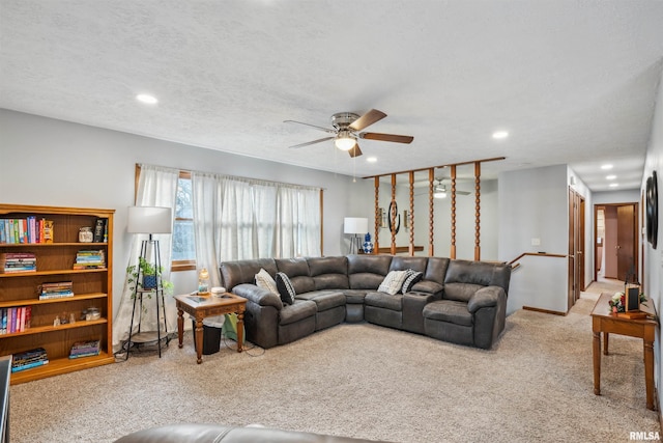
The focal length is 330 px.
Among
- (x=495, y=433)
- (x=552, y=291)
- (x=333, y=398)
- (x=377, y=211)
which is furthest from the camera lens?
(x=377, y=211)

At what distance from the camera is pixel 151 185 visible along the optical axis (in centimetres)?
416

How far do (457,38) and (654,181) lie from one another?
242cm

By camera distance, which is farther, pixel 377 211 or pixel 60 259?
pixel 377 211

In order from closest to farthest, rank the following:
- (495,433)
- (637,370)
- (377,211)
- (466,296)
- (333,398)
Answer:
(495,433) < (333,398) < (637,370) < (466,296) < (377,211)

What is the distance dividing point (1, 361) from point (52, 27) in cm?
184

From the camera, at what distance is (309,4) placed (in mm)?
1676

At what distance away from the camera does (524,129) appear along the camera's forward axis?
3.65 m

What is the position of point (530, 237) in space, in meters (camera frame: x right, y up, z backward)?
(3.56, -0.28, -5.86)

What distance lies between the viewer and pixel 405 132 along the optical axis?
3.83 metres

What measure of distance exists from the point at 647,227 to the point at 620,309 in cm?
131

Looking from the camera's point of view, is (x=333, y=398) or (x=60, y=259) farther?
(x=60, y=259)

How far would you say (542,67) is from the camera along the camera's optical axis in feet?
7.54

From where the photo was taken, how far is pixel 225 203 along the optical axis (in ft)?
15.9

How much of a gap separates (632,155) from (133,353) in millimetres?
7089

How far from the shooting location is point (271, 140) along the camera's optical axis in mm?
4234

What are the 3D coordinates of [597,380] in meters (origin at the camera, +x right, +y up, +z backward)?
(2.26, -1.35, -2.79)

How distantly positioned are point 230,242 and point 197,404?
257 centimetres

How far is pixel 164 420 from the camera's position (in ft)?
7.89

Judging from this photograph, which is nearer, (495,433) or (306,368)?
(495,433)

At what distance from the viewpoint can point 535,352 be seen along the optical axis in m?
3.78

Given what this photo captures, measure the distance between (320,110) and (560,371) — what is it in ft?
11.4

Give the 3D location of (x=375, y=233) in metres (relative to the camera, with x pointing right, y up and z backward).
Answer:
(0.92, -0.26, -6.86)
